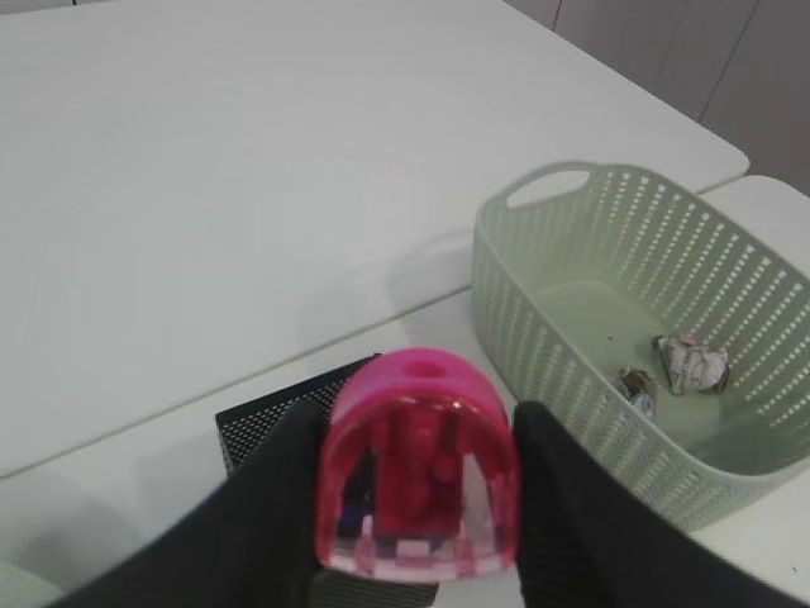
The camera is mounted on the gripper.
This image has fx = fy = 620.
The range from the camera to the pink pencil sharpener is 10 cm.
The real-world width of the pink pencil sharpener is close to 3 cm.
